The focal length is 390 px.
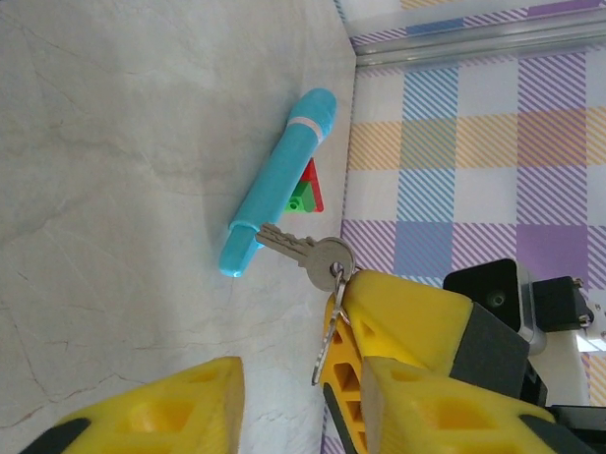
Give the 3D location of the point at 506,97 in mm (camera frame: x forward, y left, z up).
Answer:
(615, -323, 206)

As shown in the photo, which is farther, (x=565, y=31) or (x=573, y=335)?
(x=565, y=31)

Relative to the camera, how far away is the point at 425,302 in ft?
0.391

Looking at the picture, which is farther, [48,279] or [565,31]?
[565,31]

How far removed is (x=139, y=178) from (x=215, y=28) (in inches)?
5.41

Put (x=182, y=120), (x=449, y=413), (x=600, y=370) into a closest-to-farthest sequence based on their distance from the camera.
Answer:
(x=449, y=413), (x=182, y=120), (x=600, y=370)

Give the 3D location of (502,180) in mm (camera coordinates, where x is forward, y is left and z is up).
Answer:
(595, -307, 72)

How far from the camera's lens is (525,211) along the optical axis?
1.887 feet

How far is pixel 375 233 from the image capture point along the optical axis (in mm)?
650

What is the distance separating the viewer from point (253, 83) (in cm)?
33.5

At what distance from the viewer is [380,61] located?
0.679m

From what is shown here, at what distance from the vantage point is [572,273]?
54.0 centimetres

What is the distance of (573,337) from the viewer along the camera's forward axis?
168 millimetres

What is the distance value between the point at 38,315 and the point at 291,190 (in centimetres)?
21.3

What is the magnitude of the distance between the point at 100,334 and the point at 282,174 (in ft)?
0.627

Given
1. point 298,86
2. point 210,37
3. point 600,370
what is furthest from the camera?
point 600,370

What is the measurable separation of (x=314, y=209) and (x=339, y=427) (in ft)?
0.914

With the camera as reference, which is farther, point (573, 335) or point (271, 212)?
point (271, 212)

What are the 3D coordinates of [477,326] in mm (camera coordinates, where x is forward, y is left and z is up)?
(118, -54, -31)

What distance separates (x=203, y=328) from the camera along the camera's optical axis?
0.917ft

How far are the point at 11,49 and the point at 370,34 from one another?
598 millimetres

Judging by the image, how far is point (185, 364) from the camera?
0.858 ft

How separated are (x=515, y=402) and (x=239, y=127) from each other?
0.950 ft
